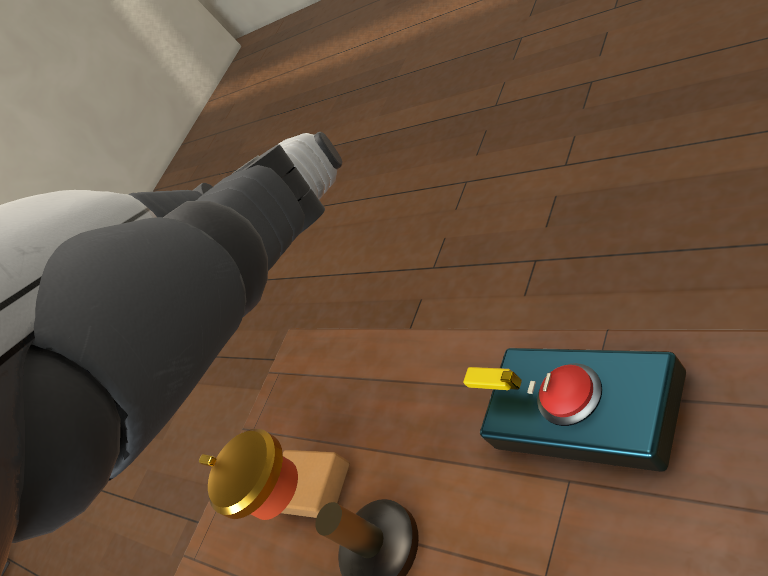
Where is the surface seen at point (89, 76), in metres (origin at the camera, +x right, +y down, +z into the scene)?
(-1.927, -1.384, 4.732)

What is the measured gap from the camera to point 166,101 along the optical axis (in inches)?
202.34

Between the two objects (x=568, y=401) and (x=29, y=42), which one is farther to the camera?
(x=29, y=42)

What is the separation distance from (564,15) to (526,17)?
0.23 m

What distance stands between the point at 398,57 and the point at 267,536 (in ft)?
10.11

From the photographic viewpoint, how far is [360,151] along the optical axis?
11.757 ft

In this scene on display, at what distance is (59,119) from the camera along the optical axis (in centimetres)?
457.8

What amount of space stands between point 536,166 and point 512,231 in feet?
0.99

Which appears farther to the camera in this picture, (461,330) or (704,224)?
(704,224)

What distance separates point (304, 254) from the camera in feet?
11.03

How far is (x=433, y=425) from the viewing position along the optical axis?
126.7cm

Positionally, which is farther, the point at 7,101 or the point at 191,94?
the point at 191,94

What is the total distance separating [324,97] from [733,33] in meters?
2.31

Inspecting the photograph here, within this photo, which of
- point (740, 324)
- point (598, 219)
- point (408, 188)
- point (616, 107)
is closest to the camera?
point (740, 324)

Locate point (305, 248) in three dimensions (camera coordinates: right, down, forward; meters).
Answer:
(-0.368, -0.185, 3.386)

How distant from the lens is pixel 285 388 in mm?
1580

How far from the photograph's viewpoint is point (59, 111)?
4580 mm

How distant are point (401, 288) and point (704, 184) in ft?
3.71

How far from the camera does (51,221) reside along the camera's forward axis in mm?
101

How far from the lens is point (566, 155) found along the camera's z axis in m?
2.65

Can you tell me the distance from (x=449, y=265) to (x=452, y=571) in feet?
5.57

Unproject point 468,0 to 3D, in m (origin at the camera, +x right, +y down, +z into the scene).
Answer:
(0.442, -1.505, 3.784)

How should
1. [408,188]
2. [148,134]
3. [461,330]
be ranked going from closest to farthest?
[461,330] → [408,188] → [148,134]
